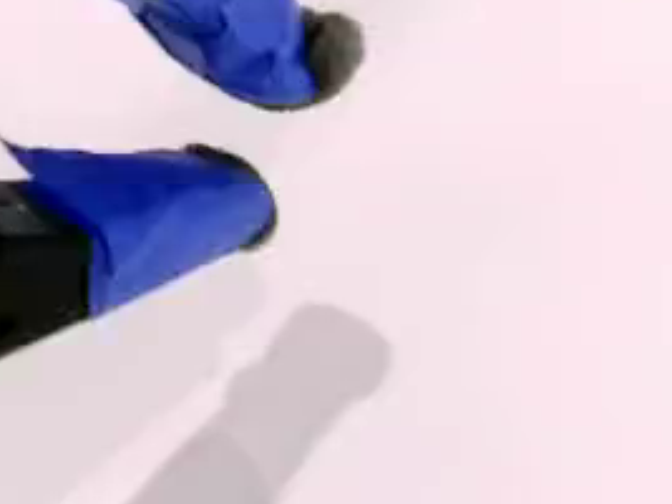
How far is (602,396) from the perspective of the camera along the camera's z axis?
0.099 meters

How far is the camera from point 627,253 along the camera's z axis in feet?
0.354

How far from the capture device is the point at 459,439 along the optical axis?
0.338 feet

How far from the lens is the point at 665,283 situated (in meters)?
0.104

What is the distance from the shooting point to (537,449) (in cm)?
9.8

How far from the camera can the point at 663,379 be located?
3.83 inches

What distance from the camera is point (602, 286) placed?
0.351 ft
